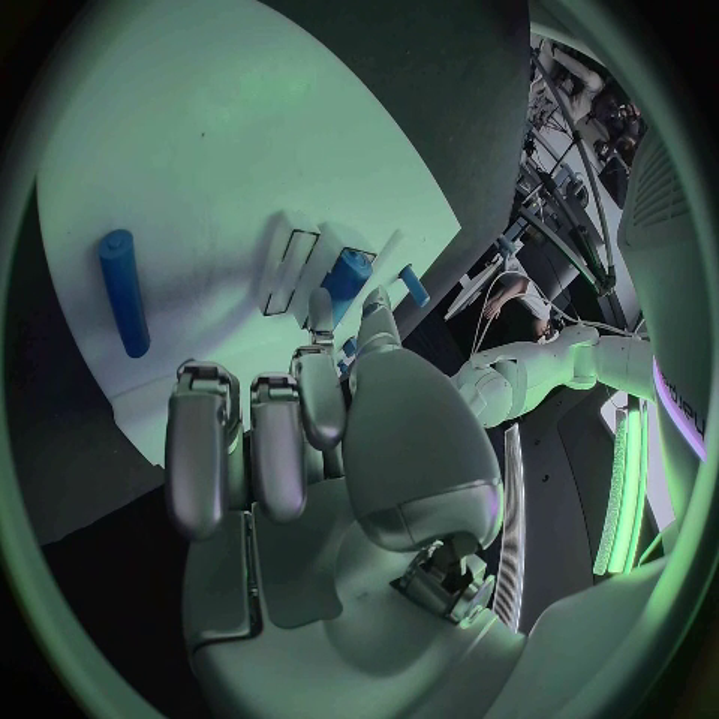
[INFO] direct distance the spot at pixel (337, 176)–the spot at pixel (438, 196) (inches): 5.1
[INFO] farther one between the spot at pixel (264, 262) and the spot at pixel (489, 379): spot at pixel (489, 379)
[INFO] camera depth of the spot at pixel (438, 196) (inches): 6.6
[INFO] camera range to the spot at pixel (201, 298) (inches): 3.6
